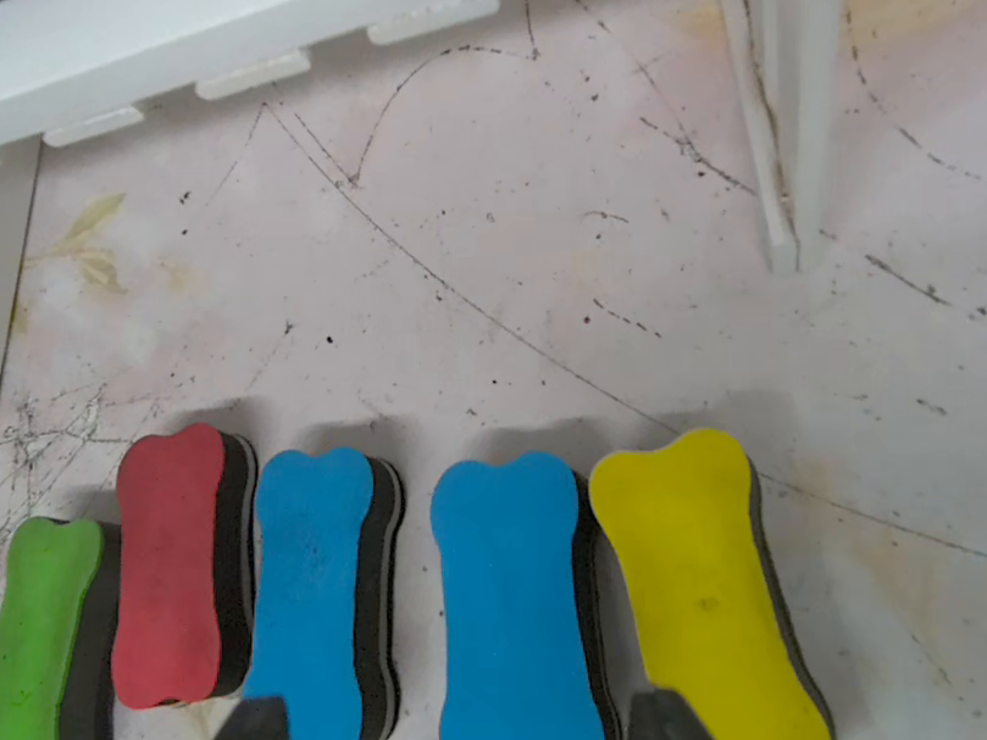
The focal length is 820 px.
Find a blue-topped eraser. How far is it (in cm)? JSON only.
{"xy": [325, 496], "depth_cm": 22.4}
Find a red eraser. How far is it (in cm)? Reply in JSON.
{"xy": [186, 477], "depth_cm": 24.4}
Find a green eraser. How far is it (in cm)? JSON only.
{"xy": [39, 721], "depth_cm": 23.2}
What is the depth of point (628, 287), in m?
0.23
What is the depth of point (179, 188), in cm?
31.1
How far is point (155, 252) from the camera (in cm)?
30.5
